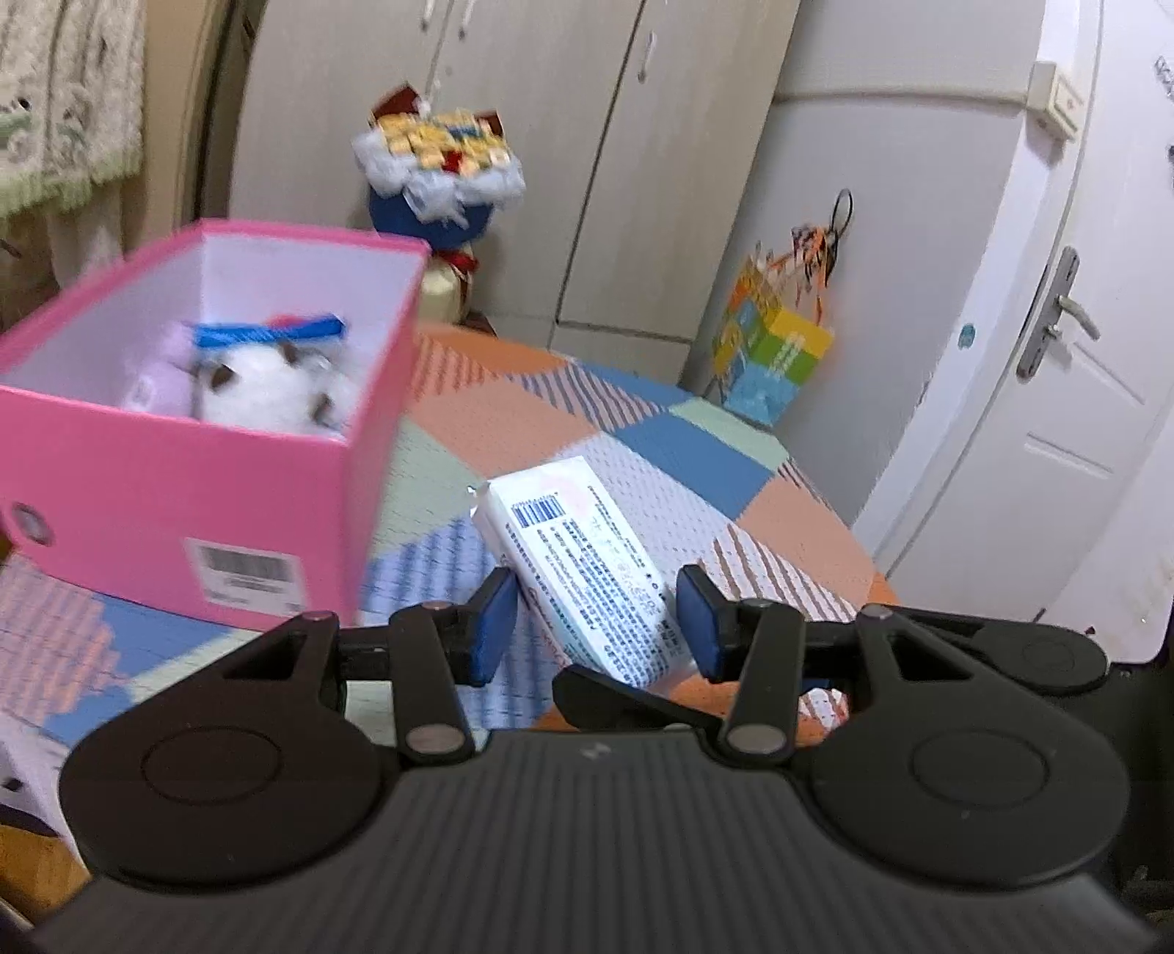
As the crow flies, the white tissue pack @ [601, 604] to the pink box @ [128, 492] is 18cm.
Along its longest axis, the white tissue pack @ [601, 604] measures 8cm.
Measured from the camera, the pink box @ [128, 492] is 15cm away.
